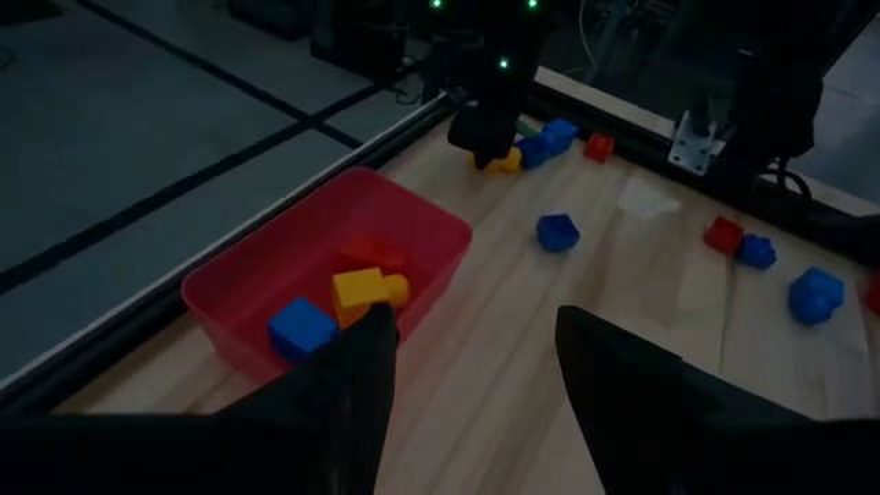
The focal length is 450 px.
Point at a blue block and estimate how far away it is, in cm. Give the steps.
Position in the image: (304, 329)
Edges: (277, 350), (320, 312)
Span in pixels = √((320 - 277)² + (350 - 312)²) = 57 px
True span ≈ 4.0 cm
Depth = focal length · true span / span in pixels = 450 · 4.0 / 57 = 31.6 cm
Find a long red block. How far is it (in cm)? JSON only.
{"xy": [722, 235], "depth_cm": 50.5}
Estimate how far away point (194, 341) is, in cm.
32.4
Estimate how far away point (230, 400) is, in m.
0.300
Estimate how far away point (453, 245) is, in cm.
37.3
